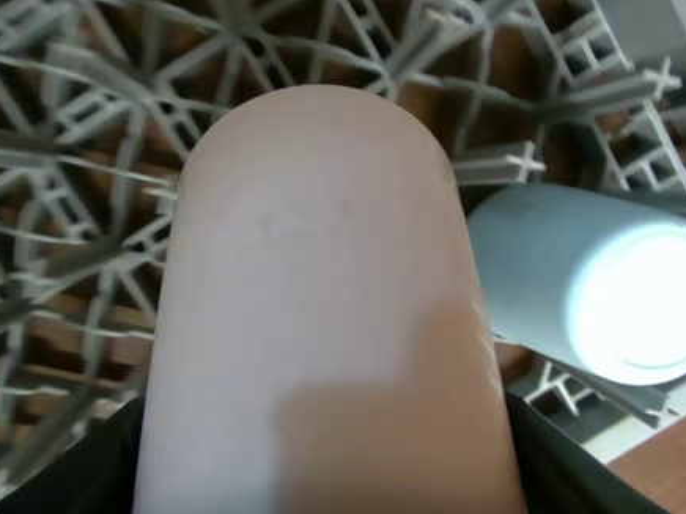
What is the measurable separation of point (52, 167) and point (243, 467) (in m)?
0.21

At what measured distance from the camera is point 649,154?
0.26 meters

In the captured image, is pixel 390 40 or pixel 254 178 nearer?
pixel 254 178

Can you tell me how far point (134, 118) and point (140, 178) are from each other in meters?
0.03

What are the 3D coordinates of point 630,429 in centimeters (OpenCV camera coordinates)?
(14.2, 8.6, 26.2)

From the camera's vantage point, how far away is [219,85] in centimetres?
23.3

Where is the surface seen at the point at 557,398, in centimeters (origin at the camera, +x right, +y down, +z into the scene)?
(11.3, 7.5, 27.7)

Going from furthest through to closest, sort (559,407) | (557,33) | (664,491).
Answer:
(559,407)
(557,33)
(664,491)

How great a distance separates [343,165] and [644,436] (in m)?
0.25

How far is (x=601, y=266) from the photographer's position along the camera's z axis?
164mm

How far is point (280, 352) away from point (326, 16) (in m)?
0.20

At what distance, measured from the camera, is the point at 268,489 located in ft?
0.21

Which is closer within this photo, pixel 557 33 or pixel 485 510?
pixel 485 510

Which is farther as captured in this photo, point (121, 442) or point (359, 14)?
point (359, 14)

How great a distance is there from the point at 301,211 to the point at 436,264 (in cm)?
2.4

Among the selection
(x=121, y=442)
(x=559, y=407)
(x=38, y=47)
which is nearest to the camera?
(x=121, y=442)

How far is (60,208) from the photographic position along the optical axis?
0.23 m

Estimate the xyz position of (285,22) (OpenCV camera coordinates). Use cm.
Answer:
(-2.7, -10.8, 23.4)

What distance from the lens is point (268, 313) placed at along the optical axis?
2.95 inches

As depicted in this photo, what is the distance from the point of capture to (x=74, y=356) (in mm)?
249

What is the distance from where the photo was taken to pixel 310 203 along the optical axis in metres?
0.08

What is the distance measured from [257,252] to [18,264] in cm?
20.7

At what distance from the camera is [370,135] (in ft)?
0.31
